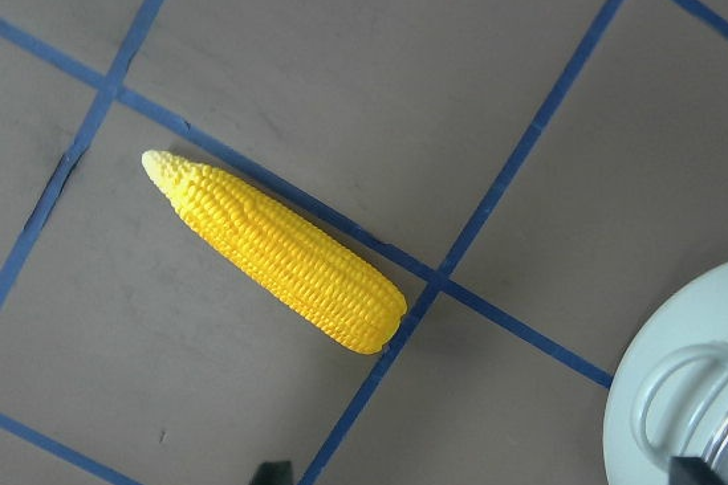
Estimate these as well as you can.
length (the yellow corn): 182 mm
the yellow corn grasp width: 45 mm
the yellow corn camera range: 366 mm
